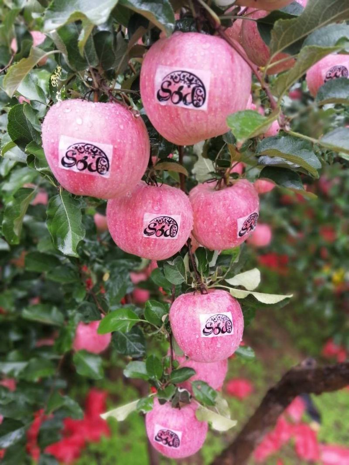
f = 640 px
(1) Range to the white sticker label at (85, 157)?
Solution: 49.7 cm.
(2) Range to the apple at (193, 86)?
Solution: 48.5 cm.
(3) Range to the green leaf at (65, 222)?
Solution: 56.8 cm.
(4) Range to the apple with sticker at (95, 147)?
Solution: 49.6 cm.
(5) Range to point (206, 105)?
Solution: 49.2 cm.
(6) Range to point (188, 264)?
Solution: 64.2 cm.
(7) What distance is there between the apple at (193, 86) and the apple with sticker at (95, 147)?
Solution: 8.8 cm.
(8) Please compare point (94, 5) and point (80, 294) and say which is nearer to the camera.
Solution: Point (94, 5).
